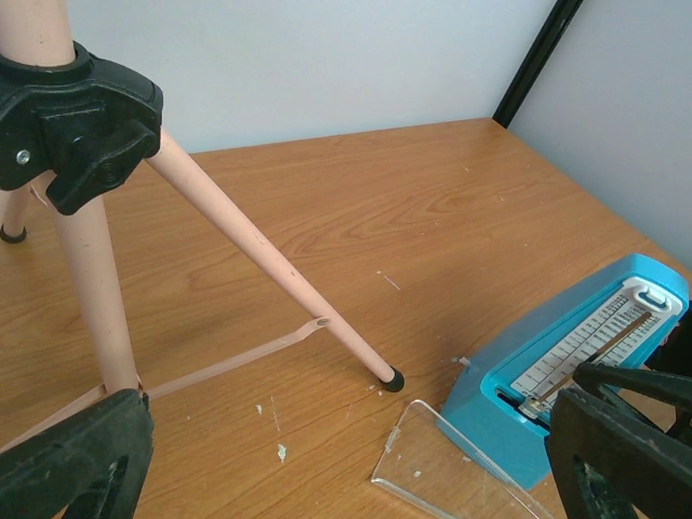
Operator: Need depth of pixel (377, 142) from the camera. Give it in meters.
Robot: 0.675 meters
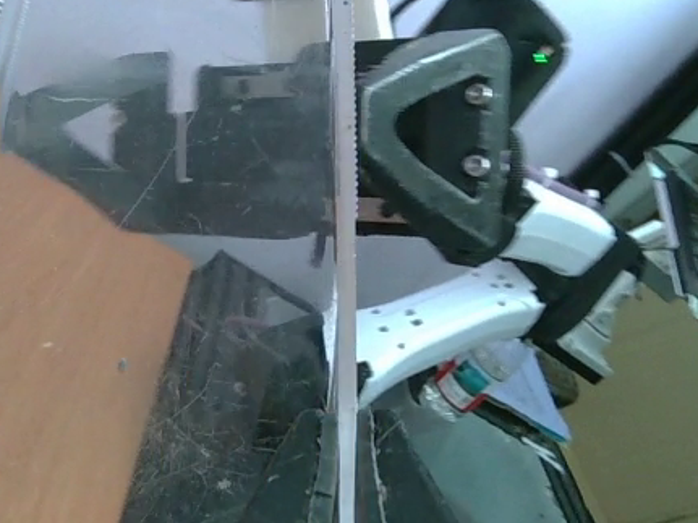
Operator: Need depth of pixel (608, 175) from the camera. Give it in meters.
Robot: 0.762 meters
